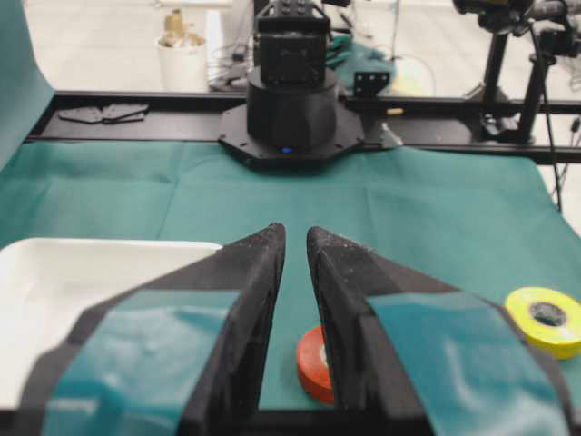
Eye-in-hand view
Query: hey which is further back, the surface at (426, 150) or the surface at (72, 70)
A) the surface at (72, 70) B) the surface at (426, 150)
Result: A)
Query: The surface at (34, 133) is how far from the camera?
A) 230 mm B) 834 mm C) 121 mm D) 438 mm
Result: B)
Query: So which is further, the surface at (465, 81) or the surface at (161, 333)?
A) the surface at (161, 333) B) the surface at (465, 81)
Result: B)
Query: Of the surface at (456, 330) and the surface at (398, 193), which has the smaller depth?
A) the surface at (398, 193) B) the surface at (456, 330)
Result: B)
